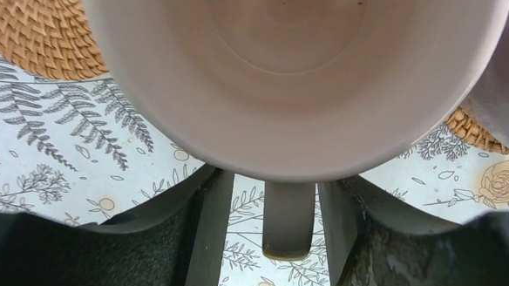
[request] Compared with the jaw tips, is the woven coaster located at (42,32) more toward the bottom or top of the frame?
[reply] The woven coaster located at (42,32) is nearer the top of the frame than the jaw tips.
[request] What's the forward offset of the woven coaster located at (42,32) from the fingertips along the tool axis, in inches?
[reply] Along where the gripper points, the separation between its tips and the woven coaster located at (42,32) is 2in.
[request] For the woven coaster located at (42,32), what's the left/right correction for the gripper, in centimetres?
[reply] Centering the tool tip on the woven coaster located at (42,32) calls for a sideways translation of 11cm left.
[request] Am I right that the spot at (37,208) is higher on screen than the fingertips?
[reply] No.
